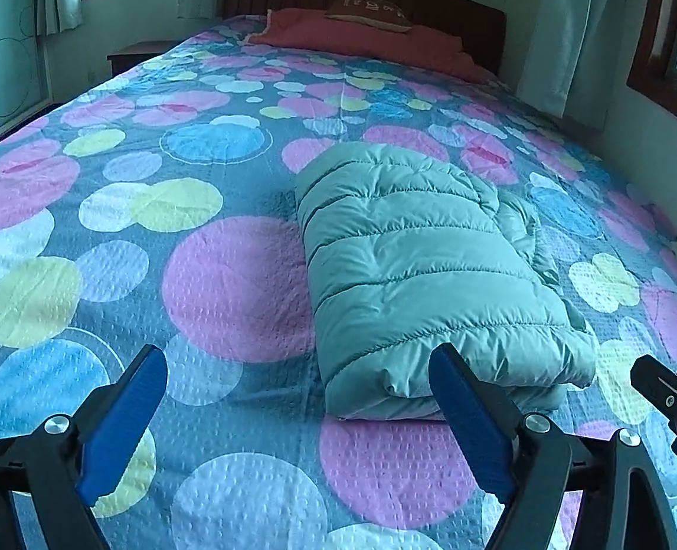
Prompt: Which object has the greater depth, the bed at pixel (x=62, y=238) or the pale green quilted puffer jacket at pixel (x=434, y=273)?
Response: The bed

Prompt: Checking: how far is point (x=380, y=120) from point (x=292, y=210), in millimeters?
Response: 378 millimeters

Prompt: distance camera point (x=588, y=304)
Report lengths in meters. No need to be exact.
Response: 0.38 meters

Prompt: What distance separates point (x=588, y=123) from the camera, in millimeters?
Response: 885 millimeters

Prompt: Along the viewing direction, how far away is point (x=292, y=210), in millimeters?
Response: 398 millimeters

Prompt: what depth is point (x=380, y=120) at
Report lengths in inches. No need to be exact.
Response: 26 inches

